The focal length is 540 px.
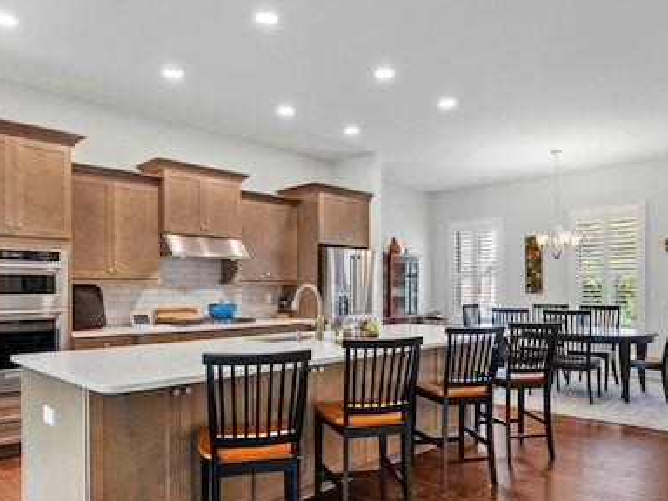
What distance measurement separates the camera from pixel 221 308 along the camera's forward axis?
18.8 feet

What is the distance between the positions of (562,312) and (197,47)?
15.7ft

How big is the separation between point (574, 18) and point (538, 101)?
1605 mm

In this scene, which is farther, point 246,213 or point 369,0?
point 246,213

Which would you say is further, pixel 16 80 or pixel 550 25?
pixel 16 80

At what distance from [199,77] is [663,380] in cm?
559

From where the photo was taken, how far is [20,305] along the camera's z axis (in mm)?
3975

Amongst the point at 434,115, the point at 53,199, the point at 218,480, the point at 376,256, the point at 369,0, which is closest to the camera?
the point at 218,480

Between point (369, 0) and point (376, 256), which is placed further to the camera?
point (376, 256)

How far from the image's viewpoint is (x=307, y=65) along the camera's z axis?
4404mm

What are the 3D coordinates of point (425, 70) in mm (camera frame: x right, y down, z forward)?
(735, -1442, 4501)

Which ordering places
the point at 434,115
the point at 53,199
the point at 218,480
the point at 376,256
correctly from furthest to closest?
the point at 376,256 > the point at 434,115 > the point at 53,199 > the point at 218,480

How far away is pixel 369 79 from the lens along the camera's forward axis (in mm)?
4697

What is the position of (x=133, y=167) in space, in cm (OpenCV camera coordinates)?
(-205, -83, 551)

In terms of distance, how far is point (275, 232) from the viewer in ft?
21.2

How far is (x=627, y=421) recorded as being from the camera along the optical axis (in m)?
4.94

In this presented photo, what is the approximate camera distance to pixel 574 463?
12.5 ft

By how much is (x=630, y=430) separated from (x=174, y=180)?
4828 millimetres

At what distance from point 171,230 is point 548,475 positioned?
391 cm

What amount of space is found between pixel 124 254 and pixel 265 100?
196 cm

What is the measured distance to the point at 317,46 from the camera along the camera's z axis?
13.3 ft

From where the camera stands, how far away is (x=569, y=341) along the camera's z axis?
612 centimetres

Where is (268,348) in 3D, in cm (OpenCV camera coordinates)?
(-38, 58, 308)
